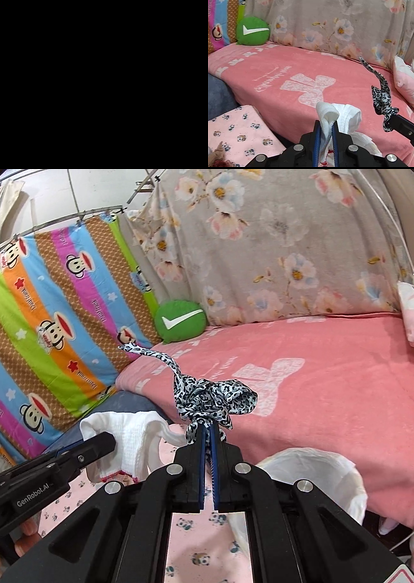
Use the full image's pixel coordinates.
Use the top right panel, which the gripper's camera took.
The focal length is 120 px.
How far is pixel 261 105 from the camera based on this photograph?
539 millimetres

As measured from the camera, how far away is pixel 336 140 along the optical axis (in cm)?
8.2

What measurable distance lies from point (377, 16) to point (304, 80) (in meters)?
0.687

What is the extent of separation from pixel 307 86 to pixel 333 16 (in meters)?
0.597

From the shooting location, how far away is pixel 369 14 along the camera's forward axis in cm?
71.9

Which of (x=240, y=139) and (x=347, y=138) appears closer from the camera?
(x=347, y=138)

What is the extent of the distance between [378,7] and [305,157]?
964 mm

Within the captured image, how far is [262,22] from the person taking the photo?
1.065 m

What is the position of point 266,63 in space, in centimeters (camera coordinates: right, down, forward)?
(-28.7, -13.0, 75.5)

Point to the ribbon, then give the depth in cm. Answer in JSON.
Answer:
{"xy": [382, 94], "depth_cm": 13.5}

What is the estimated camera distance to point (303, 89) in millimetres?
566

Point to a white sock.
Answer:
(341, 115)

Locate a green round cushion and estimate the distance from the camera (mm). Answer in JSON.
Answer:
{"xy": [252, 30], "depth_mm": 1007}

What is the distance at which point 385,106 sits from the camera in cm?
13.2

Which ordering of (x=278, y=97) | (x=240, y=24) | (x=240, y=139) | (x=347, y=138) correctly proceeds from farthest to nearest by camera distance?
1. (x=240, y=24)
2. (x=278, y=97)
3. (x=240, y=139)
4. (x=347, y=138)

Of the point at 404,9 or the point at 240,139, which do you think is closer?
the point at 240,139

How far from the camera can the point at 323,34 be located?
941 millimetres

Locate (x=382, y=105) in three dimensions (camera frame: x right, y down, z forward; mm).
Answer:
(88, 26, 134)

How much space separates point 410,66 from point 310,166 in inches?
36.53

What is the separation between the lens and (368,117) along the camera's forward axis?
0.462 meters

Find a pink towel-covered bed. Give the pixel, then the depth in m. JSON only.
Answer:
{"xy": [304, 81], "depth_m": 0.627}

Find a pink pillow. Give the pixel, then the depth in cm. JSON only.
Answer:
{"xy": [411, 85], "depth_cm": 52.7}
